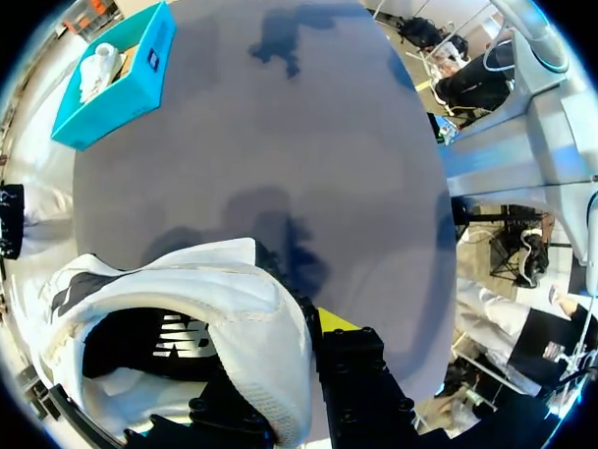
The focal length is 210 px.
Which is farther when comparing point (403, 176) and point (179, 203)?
point (403, 176)

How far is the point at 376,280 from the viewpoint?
39.1 cm

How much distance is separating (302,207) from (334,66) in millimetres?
356

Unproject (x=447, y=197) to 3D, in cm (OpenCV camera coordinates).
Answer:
(36.6, -6.8, 41.7)

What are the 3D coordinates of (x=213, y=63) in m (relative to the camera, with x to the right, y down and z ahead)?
(-0.203, -0.382, 0.350)

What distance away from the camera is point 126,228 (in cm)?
32.8

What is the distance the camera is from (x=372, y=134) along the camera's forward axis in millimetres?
393

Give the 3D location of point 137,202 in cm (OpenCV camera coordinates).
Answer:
(-33.2, -4.7, 33.2)

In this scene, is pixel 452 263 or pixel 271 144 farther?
pixel 452 263

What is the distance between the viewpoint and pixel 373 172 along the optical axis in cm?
39.1

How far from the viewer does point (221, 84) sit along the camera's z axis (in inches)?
13.92

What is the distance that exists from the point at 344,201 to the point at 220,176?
235mm

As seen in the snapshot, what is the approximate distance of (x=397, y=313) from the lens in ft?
1.304

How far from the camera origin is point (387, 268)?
15.50 inches

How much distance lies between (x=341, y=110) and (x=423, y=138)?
0.219 meters

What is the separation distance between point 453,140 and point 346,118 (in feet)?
2.143

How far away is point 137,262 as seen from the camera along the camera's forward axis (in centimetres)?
33.1

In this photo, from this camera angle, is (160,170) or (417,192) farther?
(417,192)

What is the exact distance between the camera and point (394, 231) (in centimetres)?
39.6

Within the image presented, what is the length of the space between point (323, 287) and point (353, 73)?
1.608 feet

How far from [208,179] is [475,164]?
2.698ft
